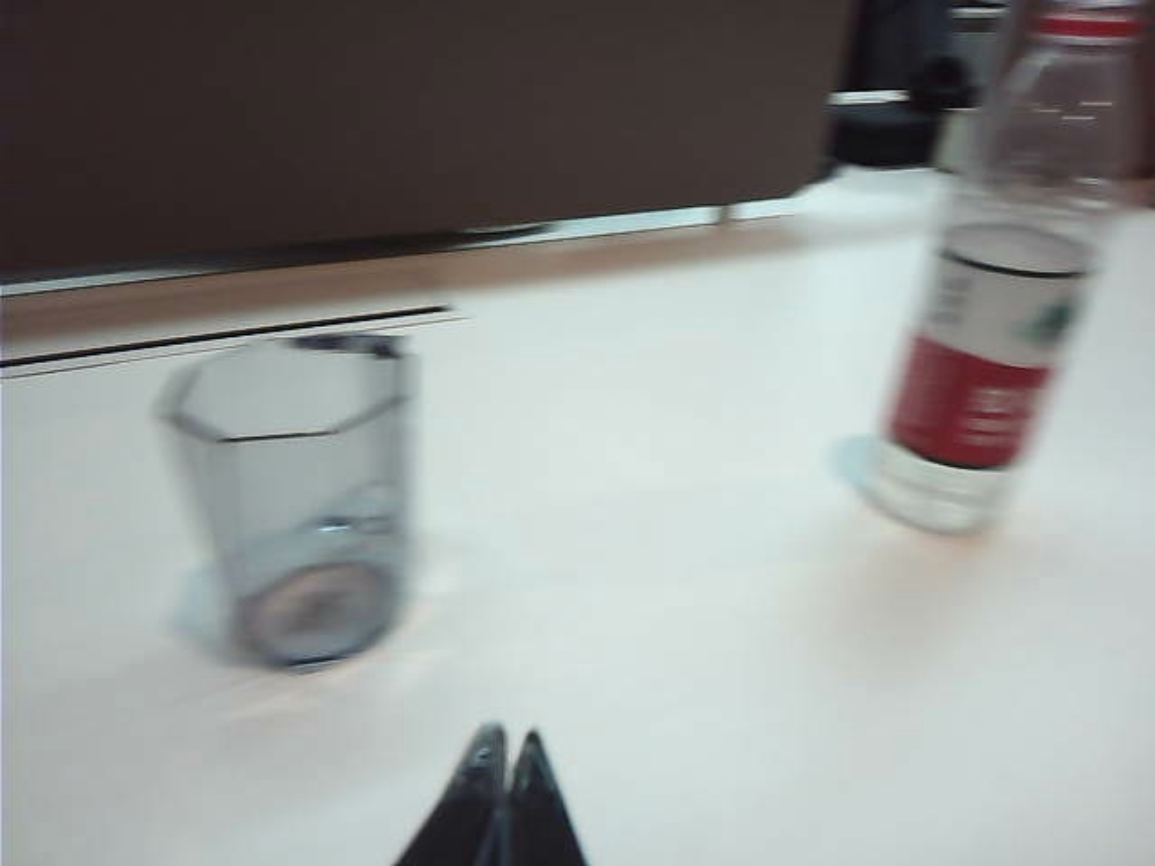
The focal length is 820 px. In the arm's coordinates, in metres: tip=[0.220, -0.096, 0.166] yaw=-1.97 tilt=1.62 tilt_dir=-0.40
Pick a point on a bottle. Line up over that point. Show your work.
Bottle: at (1036, 202)
Where the gripper would land: below the picture
Offset right in the picture ≈ 0.174 m
Offset up in the picture ≈ 0.251 m
Picture right, in the arm's axes = (cos(yaw), sin(yaw)) = (cos(-1.97), sin(-1.97)) = (-0.389, -0.921)
Picture up, in the arm's axes = (-sin(yaw), cos(yaw)) = (0.921, -0.389)
Move = offset right · picture right + offset up · picture up = 0.174 · (-0.389, -0.921) + 0.251 · (0.921, -0.389) = (0.163, -0.258) m
Goal = tip + move = (0.220, -0.096) + (0.163, -0.258) = (0.383, -0.354) m
Length of the move = √(0.163² + (-0.258)²) = 0.305 m
Lined up before moving (within 0.02 m)? 0.305 ≥ 0.02, so no
